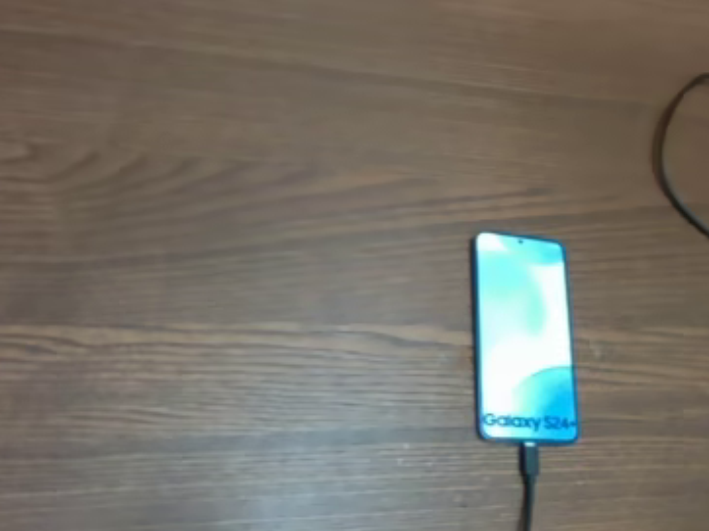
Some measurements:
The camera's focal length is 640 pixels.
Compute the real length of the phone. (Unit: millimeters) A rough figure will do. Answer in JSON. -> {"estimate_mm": 157}
